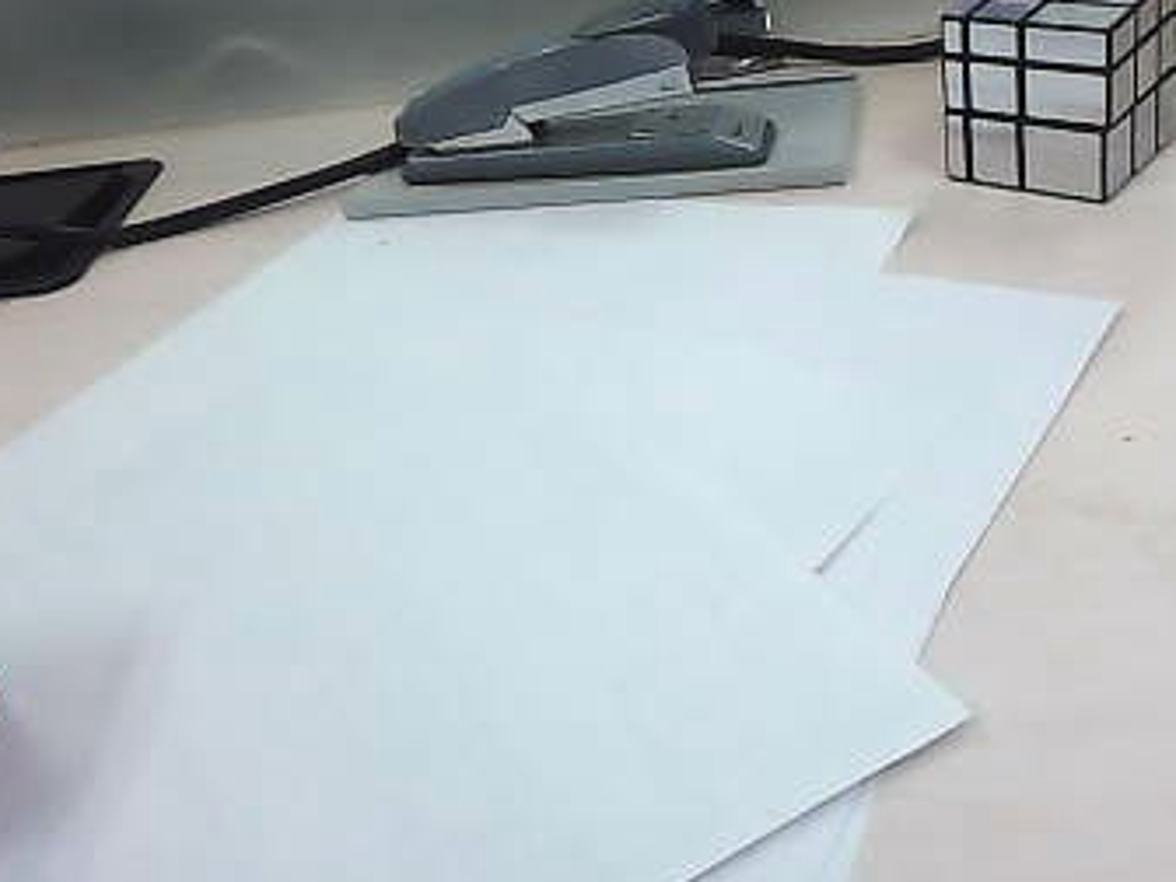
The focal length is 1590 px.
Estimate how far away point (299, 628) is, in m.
0.368
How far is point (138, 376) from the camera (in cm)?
48.4
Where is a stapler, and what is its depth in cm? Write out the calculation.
Location: (607, 103)
Opposite edges: (578, 29), (587, 175)
Size in pixels = sqrt((587 - 578)**2 + (175 - 29)**2) = 146 px
True size ~ 5.0 cm
Distance = focal length * true size / size in pixels = 1590 * 5.0 / 146 = 54.5 cm
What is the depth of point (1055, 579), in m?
0.348
